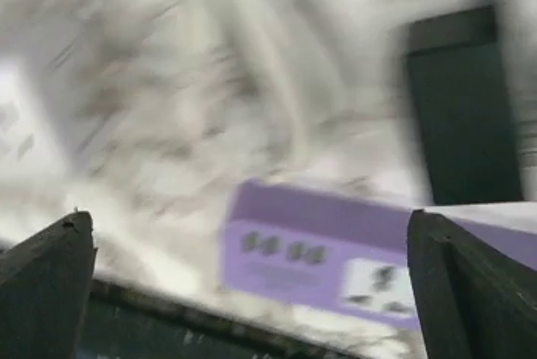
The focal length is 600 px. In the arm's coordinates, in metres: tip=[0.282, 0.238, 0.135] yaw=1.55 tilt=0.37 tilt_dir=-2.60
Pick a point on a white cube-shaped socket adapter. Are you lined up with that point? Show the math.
White cube-shaped socket adapter: at (8, 98)
Spot straight below the gripper: (316, 67)
Error right in the picture: about -0.112 m
Error up in the picture: about -0.005 m
Picture right, in the arm's axes = (cos(yaw), sin(yaw)) = (cos(1.55), sin(1.55)) = (0.021, 1.000)
Picture up, in the arm's axes = (-sin(yaw), cos(yaw)) = (-1.000, 0.021)
Move = error right * picture right + error up * picture up = -0.112 * (0.021, 1.000) + (-0.005) * (-1.000, 0.021) = (0.003, -0.112) m
Target = tip + move = (0.282, 0.238) + (0.003, -0.112) = (0.285, 0.126) m
Distance to move = sqrt(0.003^2 + (-0.112)^2) = 0.112 m
Lined up (within 0.02 m)? 0.112 >= 0.02, so no
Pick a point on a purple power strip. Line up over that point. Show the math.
Purple power strip: at (299, 245)
Spot straight below the gripper: (316, 67)
Error right in the picture: about -0.006 m
Error up in the picture: about -0.087 m
Picture right, in the arm's axes = (cos(yaw), sin(yaw)) = (cos(1.55), sin(1.55)) = (0.021, 1.000)
Picture up, in the arm's axes = (-sin(yaw), cos(yaw)) = (-1.000, 0.021)
Move = error right * picture right + error up * picture up = -0.006 * (0.021, 1.000) + (-0.087) * (-1.000, 0.021) = (0.087, -0.008) m
Target = tip + move = (0.282, 0.238) + (0.087, -0.008) = (0.369, 0.230) m
Distance to move = sqrt(0.087^2 + (-0.008)^2) = 0.087 m
Lined up before the move (within 0.02 m)? 0.087 >= 0.02, so no
